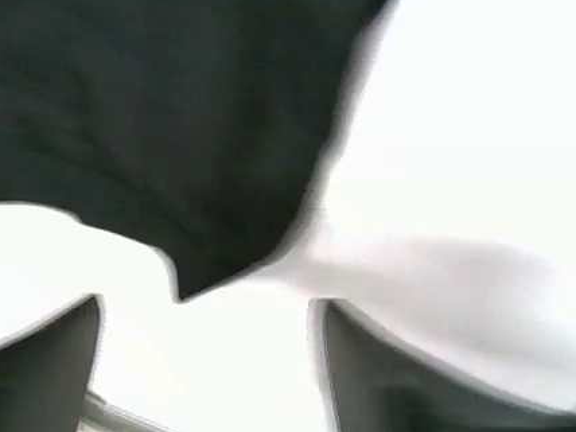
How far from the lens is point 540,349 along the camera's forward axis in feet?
0.675

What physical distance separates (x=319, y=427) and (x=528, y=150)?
0.165 metres

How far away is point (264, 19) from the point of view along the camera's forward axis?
0.190 m

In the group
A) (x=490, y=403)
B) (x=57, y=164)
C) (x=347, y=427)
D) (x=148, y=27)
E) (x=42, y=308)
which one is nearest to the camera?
(x=490, y=403)

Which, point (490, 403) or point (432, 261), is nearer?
point (490, 403)

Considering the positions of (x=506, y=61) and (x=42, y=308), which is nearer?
(x=506, y=61)

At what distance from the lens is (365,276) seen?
0.724 ft

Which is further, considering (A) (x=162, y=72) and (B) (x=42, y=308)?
(B) (x=42, y=308)

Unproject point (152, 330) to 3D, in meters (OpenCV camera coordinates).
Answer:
(-0.075, 0.063, 0.281)

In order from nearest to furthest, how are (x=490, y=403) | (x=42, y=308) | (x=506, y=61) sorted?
(x=490, y=403) → (x=506, y=61) → (x=42, y=308)

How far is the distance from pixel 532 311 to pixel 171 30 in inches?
6.77

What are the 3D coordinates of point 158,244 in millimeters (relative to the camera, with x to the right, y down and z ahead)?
(-62, 14, 248)

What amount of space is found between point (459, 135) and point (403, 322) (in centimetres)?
8.1

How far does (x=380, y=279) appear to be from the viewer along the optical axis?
0.219 m

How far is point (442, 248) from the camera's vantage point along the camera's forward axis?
20.4 cm

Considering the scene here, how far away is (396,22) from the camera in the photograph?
179 millimetres

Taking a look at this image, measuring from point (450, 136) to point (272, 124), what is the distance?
0.209 feet

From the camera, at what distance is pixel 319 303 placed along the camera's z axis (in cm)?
23.4

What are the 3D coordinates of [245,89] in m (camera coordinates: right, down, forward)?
(-0.017, -0.048, 0.204)

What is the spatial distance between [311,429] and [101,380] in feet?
0.457

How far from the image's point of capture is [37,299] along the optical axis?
12.18 inches

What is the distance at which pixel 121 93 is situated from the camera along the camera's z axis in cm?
22.4

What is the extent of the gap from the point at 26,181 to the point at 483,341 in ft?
0.755
